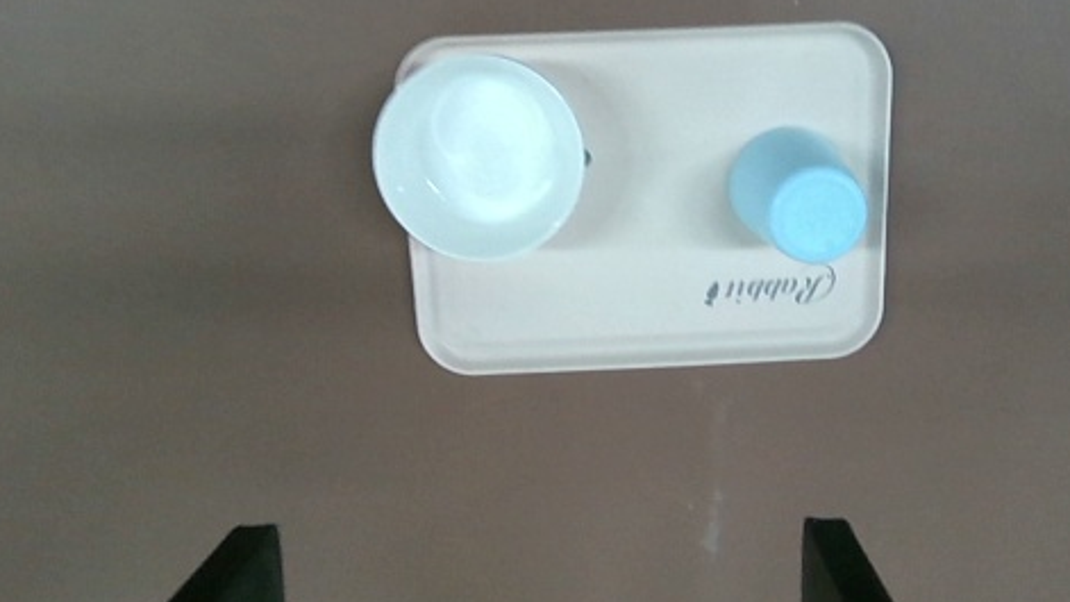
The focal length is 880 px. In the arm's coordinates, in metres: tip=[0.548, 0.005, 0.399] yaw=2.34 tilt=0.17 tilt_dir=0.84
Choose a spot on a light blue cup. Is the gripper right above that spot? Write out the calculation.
Light blue cup: at (793, 194)
Where the gripper would land: (575, 152)
Error right in the picture ≈ 0.119 m
Error up in the picture ≈ -0.018 m
Picture right, in the arm's axes = (cos(yaw), sin(yaw)) = (cos(2.34), sin(2.34)) = (-0.696, 0.718)
Picture up, in the arm's axes = (-sin(yaw), cos(yaw)) = (-0.718, -0.696)
Move = error right × picture right + error up × picture up = 0.119 × (-0.696, 0.718) + (-0.018) × (-0.718, -0.696) = (-0.070, 0.098) m
New position = tip + move = (0.548, 0.005) + (-0.070, 0.098) = (0.478, 0.103) m
Distance to move = √((-0.070)² + 0.098²) = 0.120 m
Lined up (within 0.02 m)? 0.120 ≥ 0.02, so no
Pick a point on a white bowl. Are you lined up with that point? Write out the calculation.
White bowl: at (475, 137)
Where the gripper would land: (575, 152)
Error right in the picture ≈ -0.061 m
Error up in the picture ≈ 0.006 m
Picture right, in the arm's axes = (cos(yaw), sin(yaw)) = (cos(2.34), sin(2.34)) = (-0.696, 0.718)
Picture up, in the arm's axes = (-sin(yaw), cos(yaw)) = (-0.718, -0.696)
Move = error right × picture right + error up × picture up = -0.061 × (-0.696, 0.718) + 0.006 × (-0.718, -0.696) = (0.038, -0.048) m
New position = tip + move = (0.548, 0.005) + (0.038, -0.048) = (0.586, -0.043) m
Distance to move = √(0.038² + (-0.048)²) = 0.061 m
Lined up (within 0.02 m)? 0.061 ≥ 0.02, so no
